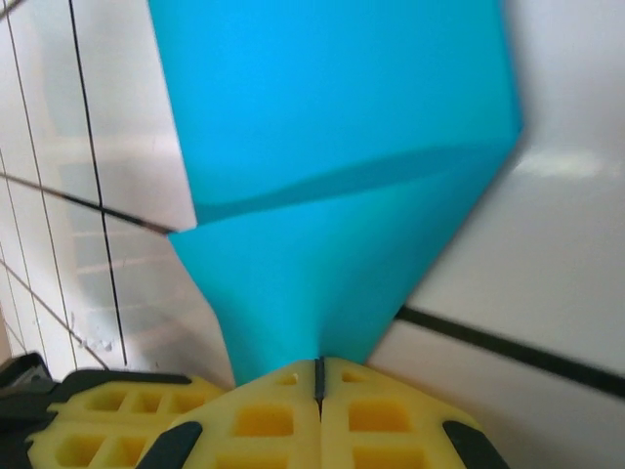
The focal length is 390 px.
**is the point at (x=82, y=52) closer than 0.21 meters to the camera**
Yes.

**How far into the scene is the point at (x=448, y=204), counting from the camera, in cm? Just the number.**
6.3

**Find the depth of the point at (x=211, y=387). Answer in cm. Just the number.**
12.8

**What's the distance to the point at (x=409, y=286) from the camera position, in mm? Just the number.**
74

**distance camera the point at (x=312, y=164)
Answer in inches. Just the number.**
3.3

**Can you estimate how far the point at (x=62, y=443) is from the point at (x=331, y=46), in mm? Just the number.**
115

